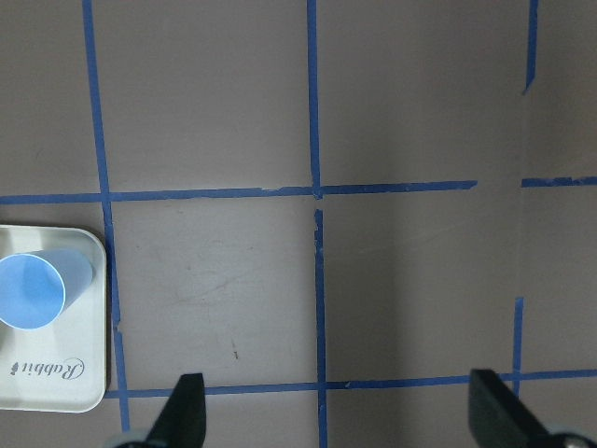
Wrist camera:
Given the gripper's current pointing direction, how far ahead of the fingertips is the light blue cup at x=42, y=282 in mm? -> 323
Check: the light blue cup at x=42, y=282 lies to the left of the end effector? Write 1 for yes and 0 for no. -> 1
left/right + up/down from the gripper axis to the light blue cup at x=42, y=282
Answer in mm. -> left: 308, down: 44
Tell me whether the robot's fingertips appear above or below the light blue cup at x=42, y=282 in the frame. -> below
